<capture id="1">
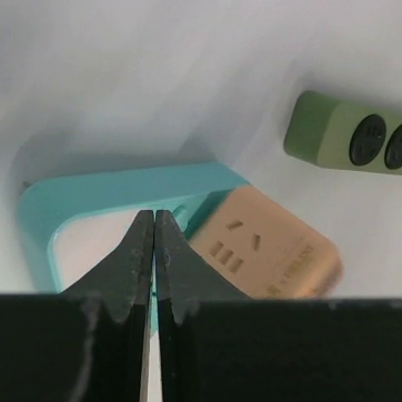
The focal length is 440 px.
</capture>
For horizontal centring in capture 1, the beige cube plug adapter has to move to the left.
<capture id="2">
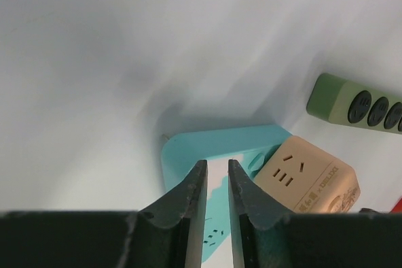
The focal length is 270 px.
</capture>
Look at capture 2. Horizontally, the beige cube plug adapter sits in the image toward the right.
